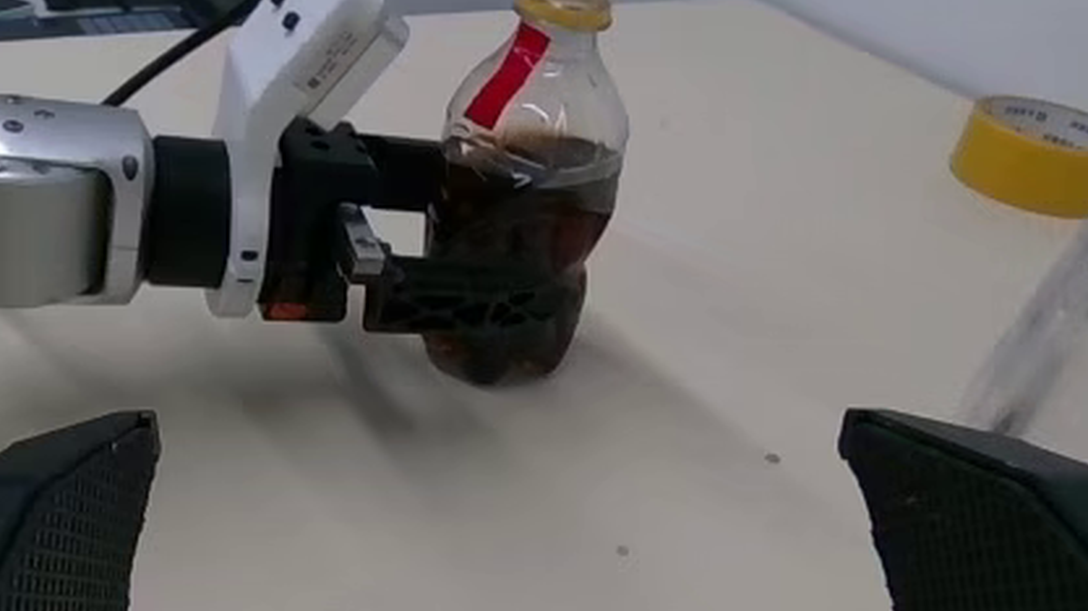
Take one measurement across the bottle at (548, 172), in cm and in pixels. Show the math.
Actual span ≈ 5.9 cm
Endpoints: (448, 154), (617, 185)
Span in pixels = sqrt((617 - 448)^2 + (185 - 154)^2) = 172 px
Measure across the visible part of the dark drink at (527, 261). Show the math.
Actual span ≈ 5.8 cm
Endpoints: (428, 239), (586, 274)
Span in pixels = sqrt((586 - 428)^2 + (274 - 239)^2) = 162 px
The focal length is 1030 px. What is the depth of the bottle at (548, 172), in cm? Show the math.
Depth = focal length * actual span / span in pixels = 1030 * 5.9 / 172 = 35.3 cm
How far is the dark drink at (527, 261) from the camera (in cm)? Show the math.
Depth = focal length * actual span / span in pixels = 1030 * 5.8 / 162 = 36.9 cm
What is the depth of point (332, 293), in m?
0.331
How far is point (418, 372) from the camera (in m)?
0.384
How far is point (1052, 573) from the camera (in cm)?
7.2
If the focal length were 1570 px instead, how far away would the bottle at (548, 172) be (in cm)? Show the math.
Depth = focal length * actual span / span in pixels = 1570 * 5.9 / 172 = 53.9 cm
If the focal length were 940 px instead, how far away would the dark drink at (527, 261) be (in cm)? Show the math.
Depth = focal length * actual span / span in pixels = 940 * 5.8 / 162 = 33.7 cm
